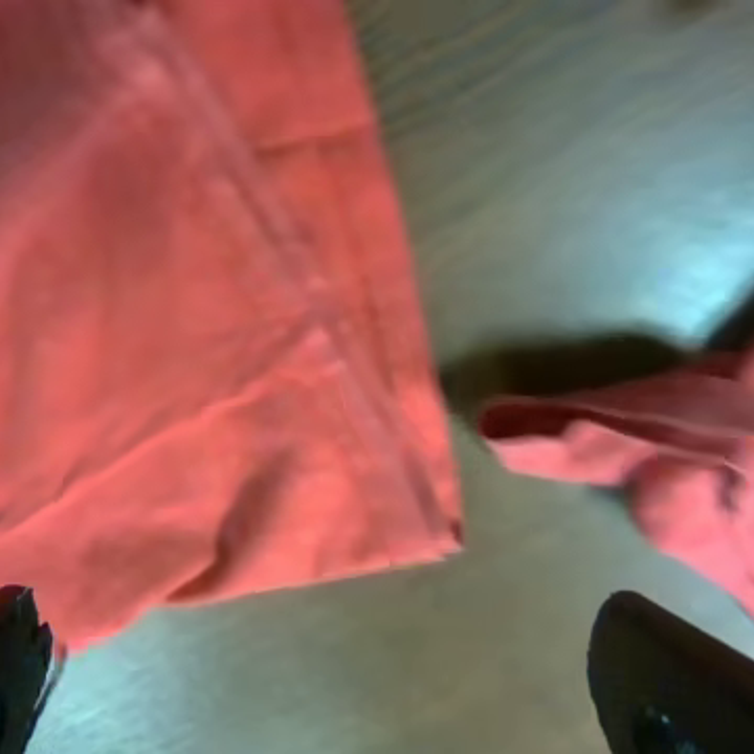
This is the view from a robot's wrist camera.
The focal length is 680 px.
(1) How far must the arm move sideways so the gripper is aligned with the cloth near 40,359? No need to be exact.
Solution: 8 cm left
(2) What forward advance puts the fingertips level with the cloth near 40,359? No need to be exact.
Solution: 12 cm
